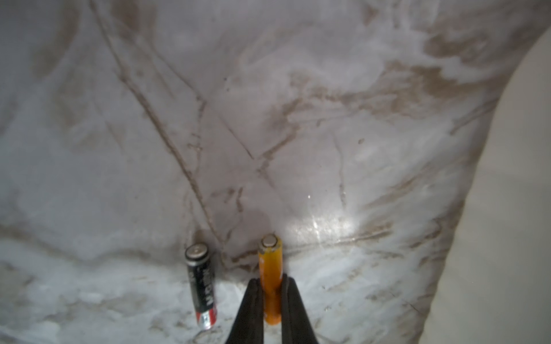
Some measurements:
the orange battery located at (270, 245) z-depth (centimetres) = 8.5
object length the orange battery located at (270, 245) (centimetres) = 3.9
